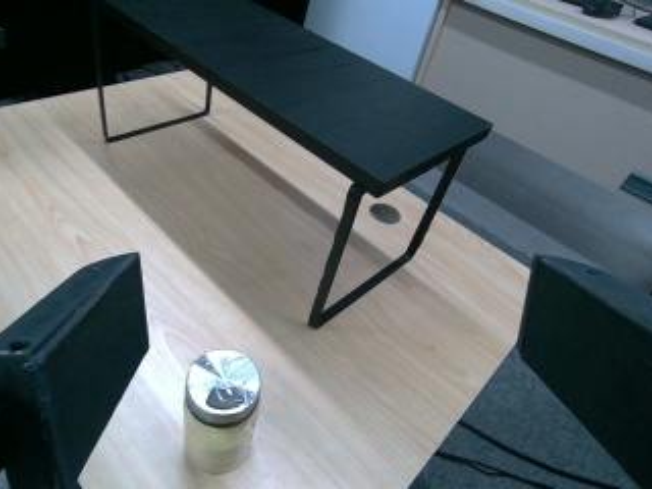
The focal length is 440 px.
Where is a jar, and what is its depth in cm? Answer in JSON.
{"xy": [223, 382], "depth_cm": 31.9}
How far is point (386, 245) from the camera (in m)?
0.603
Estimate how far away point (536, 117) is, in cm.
147.7
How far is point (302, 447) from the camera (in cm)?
38.2
